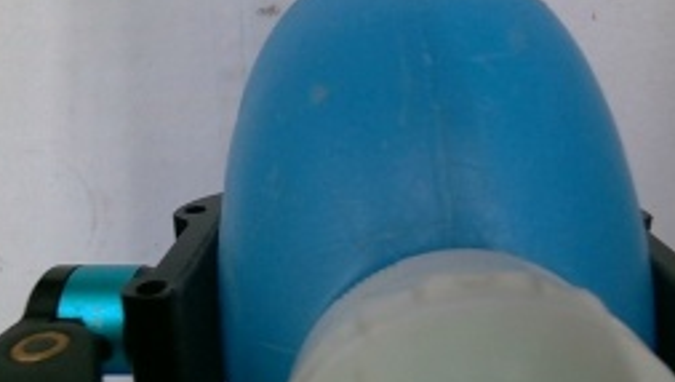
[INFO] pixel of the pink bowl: not in this picture
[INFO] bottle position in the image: (430, 129)
